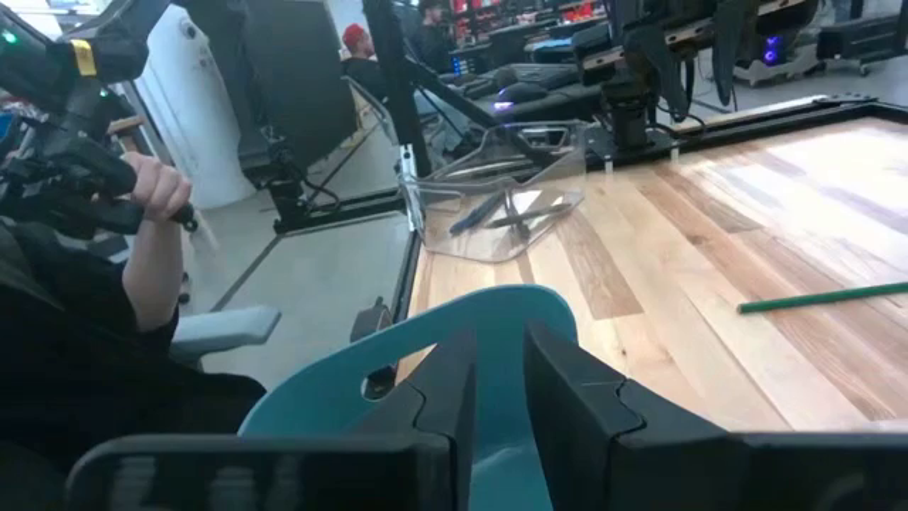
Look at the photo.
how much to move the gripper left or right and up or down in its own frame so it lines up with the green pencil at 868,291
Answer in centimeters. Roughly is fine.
It's 33 cm to the right and 11 cm down in the gripper's frame.
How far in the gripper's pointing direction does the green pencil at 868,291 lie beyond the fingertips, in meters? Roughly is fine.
Something like 0.25 m.
